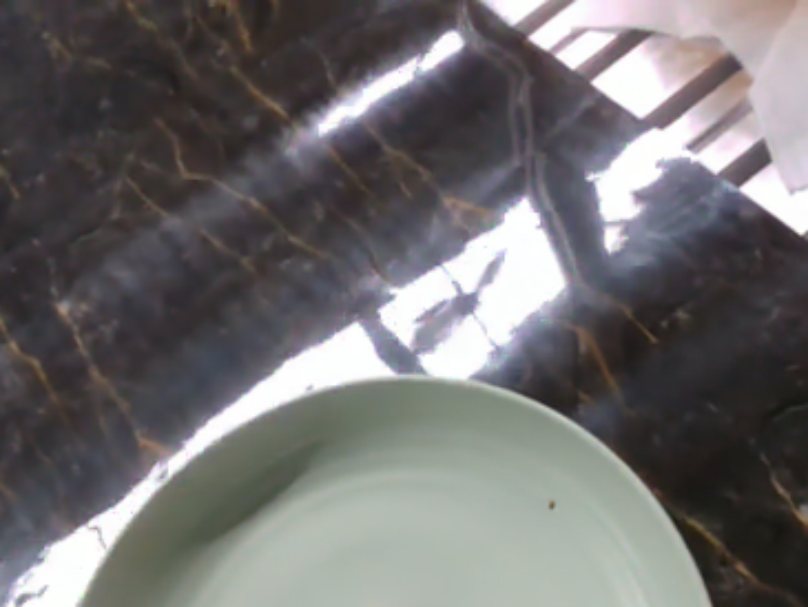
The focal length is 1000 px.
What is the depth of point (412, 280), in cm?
37.3
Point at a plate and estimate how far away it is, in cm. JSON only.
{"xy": [417, 501], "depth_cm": 32.4}
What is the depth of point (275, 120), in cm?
43.1
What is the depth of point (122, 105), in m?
0.462
